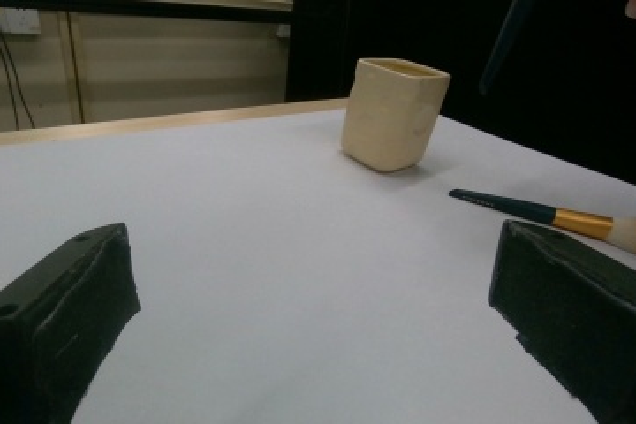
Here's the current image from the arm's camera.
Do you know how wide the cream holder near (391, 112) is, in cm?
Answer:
10 cm
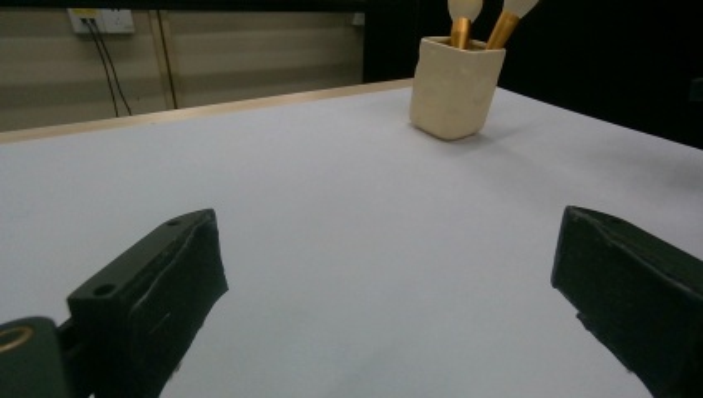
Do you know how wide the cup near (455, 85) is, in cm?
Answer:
10 cm
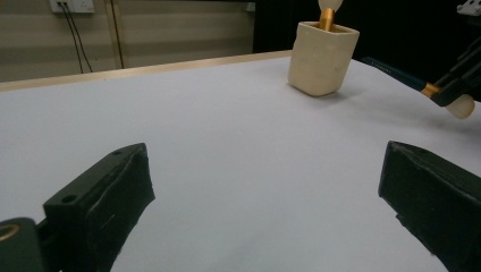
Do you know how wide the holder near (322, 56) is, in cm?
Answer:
10 cm
